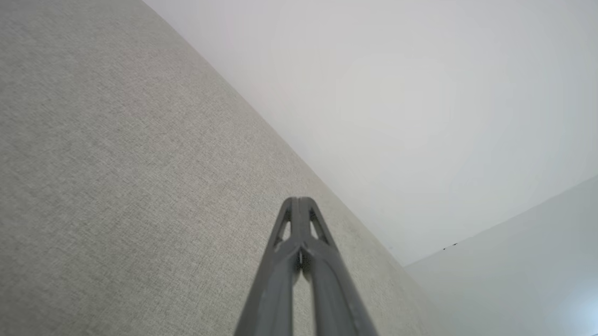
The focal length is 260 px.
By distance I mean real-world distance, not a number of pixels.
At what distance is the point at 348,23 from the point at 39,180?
541 mm

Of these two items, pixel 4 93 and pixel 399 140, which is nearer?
pixel 4 93

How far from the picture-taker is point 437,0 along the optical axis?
489 millimetres

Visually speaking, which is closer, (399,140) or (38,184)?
(38,184)

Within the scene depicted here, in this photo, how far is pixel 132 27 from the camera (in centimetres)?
33.3

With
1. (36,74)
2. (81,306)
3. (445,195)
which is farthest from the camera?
(445,195)

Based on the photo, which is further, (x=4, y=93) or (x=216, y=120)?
(x=216, y=120)

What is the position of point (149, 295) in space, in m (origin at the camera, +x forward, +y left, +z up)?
(0.169, 0.097, -0.082)

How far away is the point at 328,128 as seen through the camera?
65.5 centimetres

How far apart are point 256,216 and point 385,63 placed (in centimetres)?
45.5

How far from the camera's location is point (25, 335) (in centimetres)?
12.2

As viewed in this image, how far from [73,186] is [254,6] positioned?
49.6 cm

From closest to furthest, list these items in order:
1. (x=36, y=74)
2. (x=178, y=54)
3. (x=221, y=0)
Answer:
(x=36, y=74) < (x=178, y=54) < (x=221, y=0)

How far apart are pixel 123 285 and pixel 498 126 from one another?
76.1cm

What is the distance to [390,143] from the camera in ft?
2.187

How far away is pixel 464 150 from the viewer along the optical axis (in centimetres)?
66.0

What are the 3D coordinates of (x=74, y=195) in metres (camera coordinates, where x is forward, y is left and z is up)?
(0.168, 0.145, -0.018)

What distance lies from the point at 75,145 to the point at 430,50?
0.605 m

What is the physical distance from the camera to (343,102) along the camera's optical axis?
0.620 meters

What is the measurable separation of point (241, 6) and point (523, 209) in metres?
0.916

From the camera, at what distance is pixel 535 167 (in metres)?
0.672

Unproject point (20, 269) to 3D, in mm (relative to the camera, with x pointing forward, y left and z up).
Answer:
(131, 145, -53)

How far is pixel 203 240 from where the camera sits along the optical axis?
0.220m
